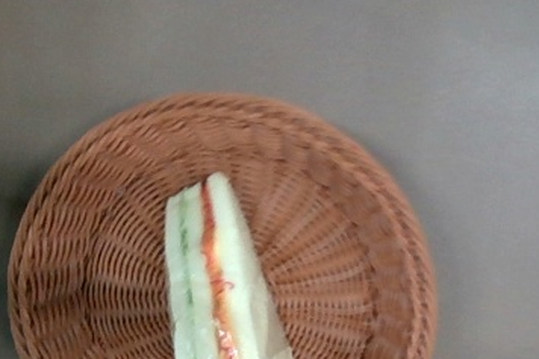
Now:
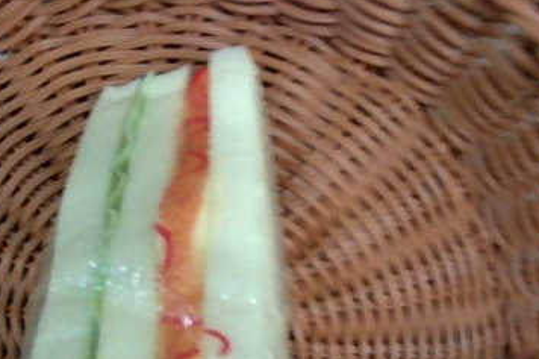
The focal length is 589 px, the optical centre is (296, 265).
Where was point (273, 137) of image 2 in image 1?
[242, 199]
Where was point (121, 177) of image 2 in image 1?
[185, 235]
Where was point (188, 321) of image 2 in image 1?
[219, 281]
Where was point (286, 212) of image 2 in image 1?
[255, 230]
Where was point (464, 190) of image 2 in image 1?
[331, 203]
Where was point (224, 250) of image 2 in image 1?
[225, 255]
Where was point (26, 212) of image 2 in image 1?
[144, 253]
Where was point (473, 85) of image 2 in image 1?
[316, 163]
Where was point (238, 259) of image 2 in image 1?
[230, 257]
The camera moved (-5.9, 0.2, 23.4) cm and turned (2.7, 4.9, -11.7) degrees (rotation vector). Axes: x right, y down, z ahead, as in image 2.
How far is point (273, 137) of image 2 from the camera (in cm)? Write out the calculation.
Same point in image 1: (242, 199)
Lens distortion: small
Without the rotation = (242, 199) rotated by (-2.7, -4.9, 11.7) degrees = (203, 211)
Parallax in y = 211 - 137 = 74 px
Pixels from centre = 211 - 265 = -54 px
Depth = (focal length * move down - pixels from centre * move ahead) / parallax = (589 * 0.2 - (-54) * 23.4) / 74 = (117.8 - (-1263.6)) / 74 = 1381.4 / 74 = 18.7 cm
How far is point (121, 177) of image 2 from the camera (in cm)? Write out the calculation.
Same point in image 1: (185, 235)
Lens distortion: small
Without the rotation = (185, 235) rotated by (-2.7, -4.9, 11.7) degrees = (138, 235)
Parallax in y = 235 - 177 = 58 px
Pixels from centre = 235 - 265 = -30 px
Depth = (focal length * move down - pixels from centre * move ahead) / parallax = (589 * 0.2 - (-30) * 23.4) / 58 = (117.8 - (-702)) / 58 = 819.8 / 58 = 14.1 cm
